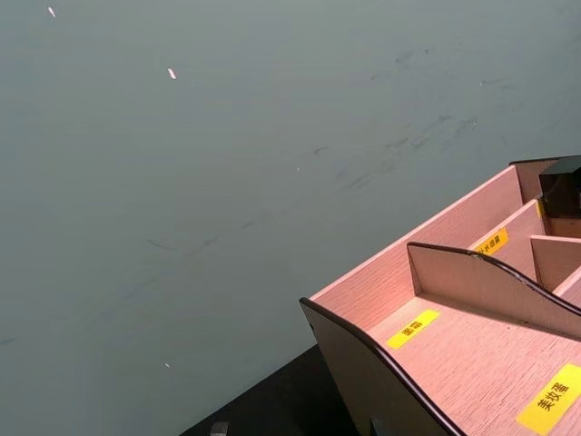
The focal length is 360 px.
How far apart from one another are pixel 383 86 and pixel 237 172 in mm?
212

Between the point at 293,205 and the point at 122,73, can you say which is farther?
the point at 293,205

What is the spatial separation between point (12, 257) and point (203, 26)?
0.289 m

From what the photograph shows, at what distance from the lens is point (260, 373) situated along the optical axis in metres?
0.440

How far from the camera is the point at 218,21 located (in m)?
0.363

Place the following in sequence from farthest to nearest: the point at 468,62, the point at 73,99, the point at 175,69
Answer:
the point at 468,62, the point at 175,69, the point at 73,99

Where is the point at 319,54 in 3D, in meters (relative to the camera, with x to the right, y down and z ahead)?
(0.031, -0.181, 0.406)

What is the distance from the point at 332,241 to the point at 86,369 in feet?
1.002

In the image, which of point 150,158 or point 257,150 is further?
point 257,150

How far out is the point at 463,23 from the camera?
0.470 meters

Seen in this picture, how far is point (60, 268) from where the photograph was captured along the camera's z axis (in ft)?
1.139

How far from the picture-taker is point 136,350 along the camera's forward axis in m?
0.385

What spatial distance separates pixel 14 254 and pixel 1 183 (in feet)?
0.221

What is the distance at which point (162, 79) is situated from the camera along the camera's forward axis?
0.353m

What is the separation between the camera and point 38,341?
350 millimetres

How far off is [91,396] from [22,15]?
372mm

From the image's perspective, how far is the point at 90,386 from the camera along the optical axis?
374 millimetres

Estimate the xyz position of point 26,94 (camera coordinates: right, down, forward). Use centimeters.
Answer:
(-23.7, -10.6, 31.6)

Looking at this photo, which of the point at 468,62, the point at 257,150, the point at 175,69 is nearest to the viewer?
the point at 175,69

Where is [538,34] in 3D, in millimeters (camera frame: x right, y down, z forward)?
(363, -261, 521)

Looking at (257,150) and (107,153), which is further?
(257,150)

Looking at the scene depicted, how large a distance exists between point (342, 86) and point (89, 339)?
15.46 inches

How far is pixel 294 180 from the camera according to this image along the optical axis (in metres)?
0.420
